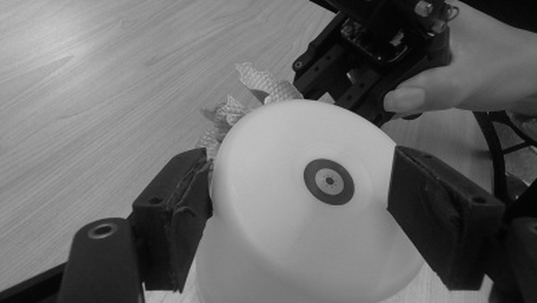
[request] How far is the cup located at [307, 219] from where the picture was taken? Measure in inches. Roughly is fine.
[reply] 3in
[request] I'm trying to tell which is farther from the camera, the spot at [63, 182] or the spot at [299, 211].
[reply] The spot at [63, 182]
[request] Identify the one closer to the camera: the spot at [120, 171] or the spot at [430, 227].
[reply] The spot at [430, 227]
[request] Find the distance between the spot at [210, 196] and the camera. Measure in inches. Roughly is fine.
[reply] 3in
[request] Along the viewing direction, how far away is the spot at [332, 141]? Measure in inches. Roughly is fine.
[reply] 4in
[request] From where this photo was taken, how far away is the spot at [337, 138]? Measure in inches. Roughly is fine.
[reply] 4in
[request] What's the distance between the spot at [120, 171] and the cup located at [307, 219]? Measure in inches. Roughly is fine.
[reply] 7in
